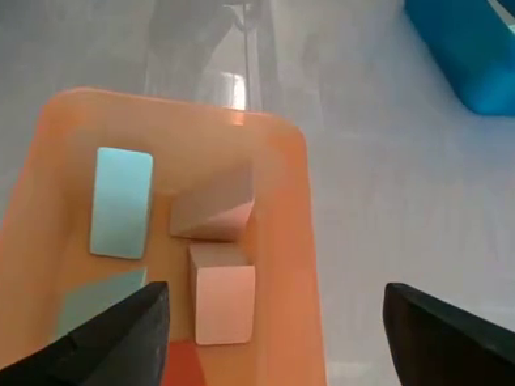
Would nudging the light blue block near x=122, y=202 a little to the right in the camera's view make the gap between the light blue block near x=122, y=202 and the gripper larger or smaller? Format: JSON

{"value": "smaller"}

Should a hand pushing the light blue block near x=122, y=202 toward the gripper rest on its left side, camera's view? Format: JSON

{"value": "yes"}

